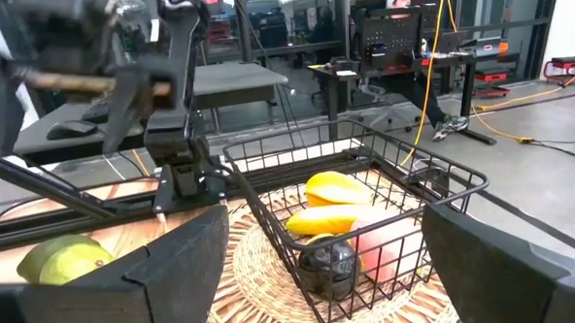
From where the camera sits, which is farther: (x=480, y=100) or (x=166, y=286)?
(x=480, y=100)

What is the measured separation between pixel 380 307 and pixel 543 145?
122.04 inches

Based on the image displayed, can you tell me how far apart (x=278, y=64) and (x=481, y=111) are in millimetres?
2352

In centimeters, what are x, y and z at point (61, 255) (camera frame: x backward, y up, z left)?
(-35.9, -10.5, 25.1)

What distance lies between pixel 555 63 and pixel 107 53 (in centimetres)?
539.6

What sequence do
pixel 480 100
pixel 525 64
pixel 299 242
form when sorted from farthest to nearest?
pixel 525 64 > pixel 480 100 > pixel 299 242

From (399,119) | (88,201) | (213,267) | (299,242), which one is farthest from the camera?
(399,119)

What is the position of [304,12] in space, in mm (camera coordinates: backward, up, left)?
(-3431, 1633, -189)

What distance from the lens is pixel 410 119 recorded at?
3326 millimetres

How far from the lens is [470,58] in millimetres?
2365

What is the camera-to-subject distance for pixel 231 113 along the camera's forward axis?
3604 millimetres

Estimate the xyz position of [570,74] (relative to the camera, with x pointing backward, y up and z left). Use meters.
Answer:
(-3.970, 1.156, -3.741)

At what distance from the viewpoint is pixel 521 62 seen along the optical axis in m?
4.225

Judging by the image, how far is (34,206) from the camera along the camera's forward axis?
610 millimetres

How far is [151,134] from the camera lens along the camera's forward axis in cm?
49.9

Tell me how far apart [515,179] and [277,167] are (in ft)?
7.241

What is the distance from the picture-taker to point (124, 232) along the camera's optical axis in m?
0.520

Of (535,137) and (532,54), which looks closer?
(535,137)

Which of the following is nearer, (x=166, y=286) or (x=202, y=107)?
(x=166, y=286)

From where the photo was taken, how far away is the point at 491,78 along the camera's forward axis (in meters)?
3.739

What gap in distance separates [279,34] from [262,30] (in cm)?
18.4

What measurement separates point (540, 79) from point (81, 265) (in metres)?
5.570

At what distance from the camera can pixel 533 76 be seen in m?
4.228
